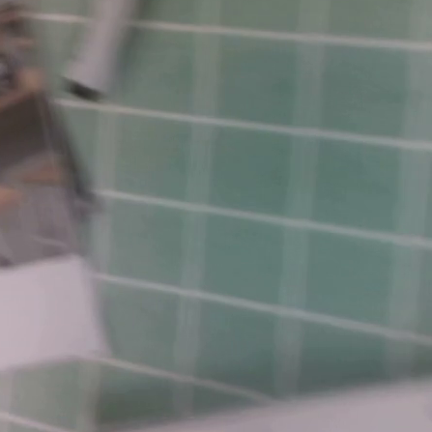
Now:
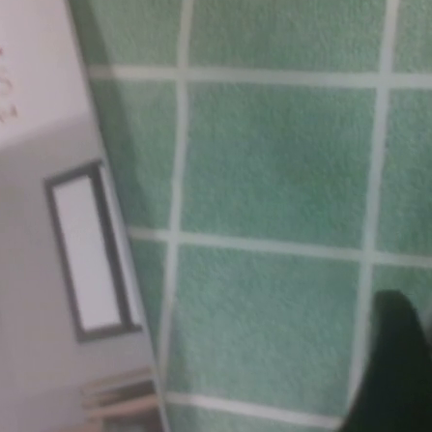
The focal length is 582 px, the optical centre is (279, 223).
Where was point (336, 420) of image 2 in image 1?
[104, 36]
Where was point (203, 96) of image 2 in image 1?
out of view
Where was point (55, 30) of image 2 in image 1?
out of view
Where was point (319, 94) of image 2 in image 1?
out of view
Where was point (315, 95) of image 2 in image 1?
out of view
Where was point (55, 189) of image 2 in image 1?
out of view
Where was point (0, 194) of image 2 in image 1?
out of view
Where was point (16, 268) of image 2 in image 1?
out of view
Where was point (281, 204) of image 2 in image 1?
out of view
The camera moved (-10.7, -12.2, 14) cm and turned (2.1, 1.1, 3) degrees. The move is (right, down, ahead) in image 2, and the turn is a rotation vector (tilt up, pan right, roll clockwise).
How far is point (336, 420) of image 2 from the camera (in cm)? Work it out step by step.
In image 1: (104, 36)
Lens distortion: small
With the camera's turn undone = (104, 36) rotated by (-2.1, -1.1, -3) degrees = (85, 68)
Disparity in y = 68 − 420 = -352 px
Pixels from centre = 68 − 223 = -155 px
Depth = (focal length × move down − pixels from centre × move ahead) ÷ disparity = (582 × (-12.2) − (-155) × 14) ÷ (-352) = (-7100.4 − (-2170)) ÷ (-352) = -4930.4 ÷ (-352) = 14.0 cm
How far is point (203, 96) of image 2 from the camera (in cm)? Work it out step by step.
In image 1: out of view, so can't triangulate
Depth by eye ≈ 14.6 cm
